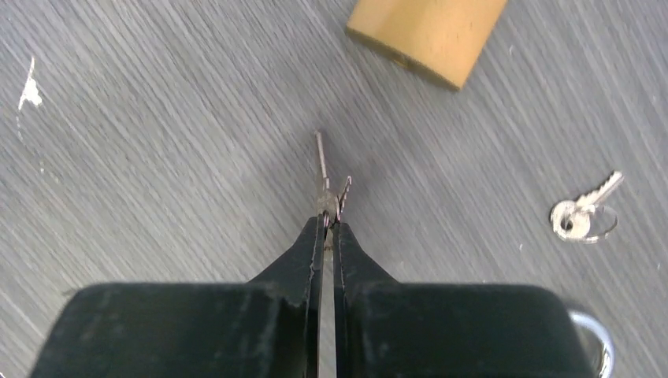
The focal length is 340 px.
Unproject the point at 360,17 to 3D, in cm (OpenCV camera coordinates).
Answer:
(1.0, -7.1, 13.9)

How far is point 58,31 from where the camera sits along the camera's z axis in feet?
0.48

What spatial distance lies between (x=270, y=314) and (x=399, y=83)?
0.14 meters

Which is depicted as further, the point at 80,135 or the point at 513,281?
the point at 513,281

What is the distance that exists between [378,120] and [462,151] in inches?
1.73

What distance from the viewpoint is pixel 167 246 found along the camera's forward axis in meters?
0.16

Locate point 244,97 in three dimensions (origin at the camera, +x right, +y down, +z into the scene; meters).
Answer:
(-0.041, -0.042, 0.154)

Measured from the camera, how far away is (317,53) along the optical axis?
15.4 cm

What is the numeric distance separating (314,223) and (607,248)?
15.7 cm

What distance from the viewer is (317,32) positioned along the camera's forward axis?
0.15 metres

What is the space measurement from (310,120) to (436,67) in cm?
5.9

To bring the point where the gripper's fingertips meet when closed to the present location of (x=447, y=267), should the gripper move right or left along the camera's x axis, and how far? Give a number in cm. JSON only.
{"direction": "right", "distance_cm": 6.0}

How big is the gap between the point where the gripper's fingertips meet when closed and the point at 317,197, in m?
0.02

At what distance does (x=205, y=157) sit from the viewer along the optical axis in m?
0.16

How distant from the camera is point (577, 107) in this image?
0.541ft

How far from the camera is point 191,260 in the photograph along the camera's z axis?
16.4 cm

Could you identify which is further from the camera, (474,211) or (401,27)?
(474,211)

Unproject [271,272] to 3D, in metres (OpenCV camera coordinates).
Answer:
(-0.017, 0.021, 0.088)

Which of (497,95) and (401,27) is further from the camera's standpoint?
(497,95)

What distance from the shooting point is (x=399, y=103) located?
0.522 feet

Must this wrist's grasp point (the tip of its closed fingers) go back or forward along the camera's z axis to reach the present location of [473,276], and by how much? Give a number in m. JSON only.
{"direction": "forward", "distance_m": 0.025}

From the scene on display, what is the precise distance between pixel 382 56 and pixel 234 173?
87 mm

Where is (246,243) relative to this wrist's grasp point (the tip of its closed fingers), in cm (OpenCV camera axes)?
(-4.0, 0.9, 1.5)

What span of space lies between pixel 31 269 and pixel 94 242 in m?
0.03

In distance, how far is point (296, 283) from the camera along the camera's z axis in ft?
0.26
